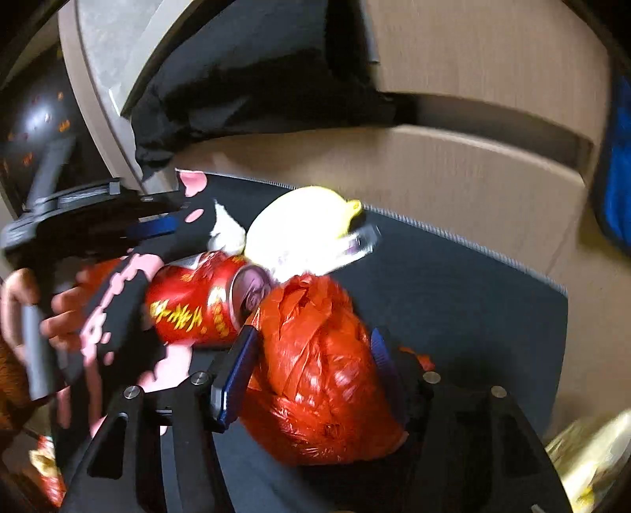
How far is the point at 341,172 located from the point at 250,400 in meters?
0.202

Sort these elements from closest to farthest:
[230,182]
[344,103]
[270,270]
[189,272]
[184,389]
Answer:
[184,389] < [344,103] < [189,272] < [270,270] < [230,182]

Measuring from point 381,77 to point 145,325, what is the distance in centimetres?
32.4

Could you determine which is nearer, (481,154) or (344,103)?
(481,154)

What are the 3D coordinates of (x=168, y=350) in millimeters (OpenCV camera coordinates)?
(-138, 78, 190)

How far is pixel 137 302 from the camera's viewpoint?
0.254m

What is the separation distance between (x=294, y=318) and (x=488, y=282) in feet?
0.481

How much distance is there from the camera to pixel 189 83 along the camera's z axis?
0.542 feet

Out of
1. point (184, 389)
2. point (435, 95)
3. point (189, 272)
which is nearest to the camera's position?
point (184, 389)

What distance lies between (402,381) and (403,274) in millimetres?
117

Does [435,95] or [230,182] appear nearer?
[435,95]

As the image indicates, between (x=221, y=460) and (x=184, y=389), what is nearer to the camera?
(x=184, y=389)

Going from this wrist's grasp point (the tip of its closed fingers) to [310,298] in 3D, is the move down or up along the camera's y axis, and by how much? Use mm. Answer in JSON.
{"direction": "up", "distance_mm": 21}

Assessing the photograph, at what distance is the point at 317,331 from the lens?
0.330 ft

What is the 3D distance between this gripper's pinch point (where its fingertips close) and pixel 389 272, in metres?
0.085

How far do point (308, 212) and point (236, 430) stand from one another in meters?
0.195

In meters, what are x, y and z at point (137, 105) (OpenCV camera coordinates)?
(-0.395, -0.364, 0.340)

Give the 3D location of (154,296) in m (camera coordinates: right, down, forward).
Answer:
(-0.132, 0.023, 0.168)

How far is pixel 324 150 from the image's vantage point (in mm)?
209

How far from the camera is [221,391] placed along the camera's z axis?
0.068 metres

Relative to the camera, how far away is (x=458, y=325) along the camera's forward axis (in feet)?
0.455

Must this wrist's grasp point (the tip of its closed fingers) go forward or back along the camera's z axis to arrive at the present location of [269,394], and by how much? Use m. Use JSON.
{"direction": "back", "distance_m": 0.038}

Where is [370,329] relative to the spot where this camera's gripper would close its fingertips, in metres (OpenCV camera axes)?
(0.037, 0.005, 0.029)

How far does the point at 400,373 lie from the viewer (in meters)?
0.076

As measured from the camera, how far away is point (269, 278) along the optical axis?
0.187 meters

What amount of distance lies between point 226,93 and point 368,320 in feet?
0.745

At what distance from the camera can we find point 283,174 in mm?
274
